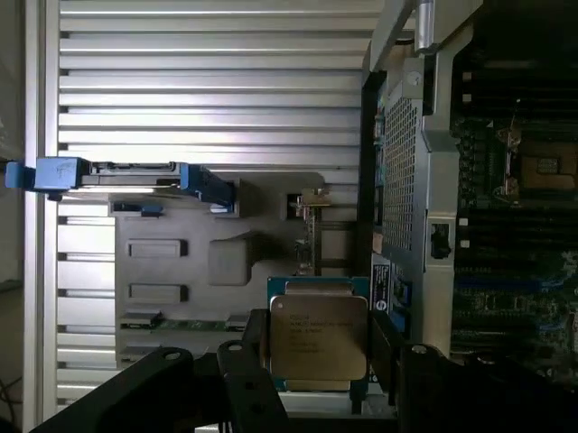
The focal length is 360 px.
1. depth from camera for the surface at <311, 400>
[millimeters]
~363 millimeters
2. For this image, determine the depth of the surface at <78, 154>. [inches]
~15.0 inches
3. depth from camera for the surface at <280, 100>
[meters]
~0.370 meters
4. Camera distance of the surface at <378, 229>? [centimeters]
~32.3 centimeters
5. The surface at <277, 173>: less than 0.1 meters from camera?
no
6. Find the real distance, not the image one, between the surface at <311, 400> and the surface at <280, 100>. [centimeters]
~31.3 centimeters
